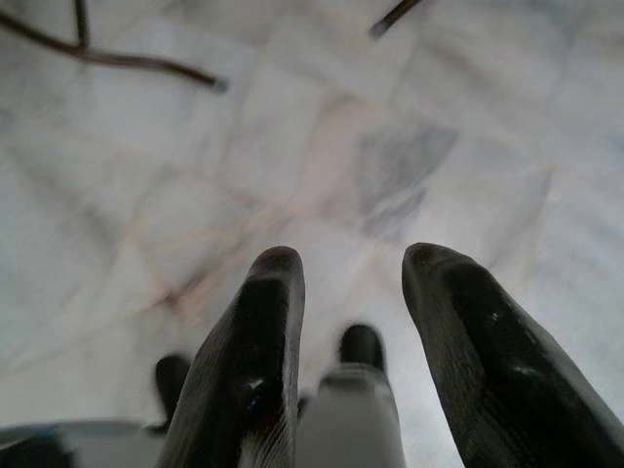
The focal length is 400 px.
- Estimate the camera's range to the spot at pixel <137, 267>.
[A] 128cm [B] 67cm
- B
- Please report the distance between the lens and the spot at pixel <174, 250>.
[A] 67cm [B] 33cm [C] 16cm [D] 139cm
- A
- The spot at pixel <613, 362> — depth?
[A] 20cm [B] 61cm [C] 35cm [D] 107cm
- B
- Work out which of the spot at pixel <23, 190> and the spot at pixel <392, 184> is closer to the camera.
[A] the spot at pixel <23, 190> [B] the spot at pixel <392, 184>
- B
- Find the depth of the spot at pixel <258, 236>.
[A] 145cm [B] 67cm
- B
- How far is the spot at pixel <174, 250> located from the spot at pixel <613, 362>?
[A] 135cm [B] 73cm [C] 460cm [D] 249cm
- B
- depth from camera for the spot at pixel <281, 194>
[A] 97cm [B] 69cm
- B
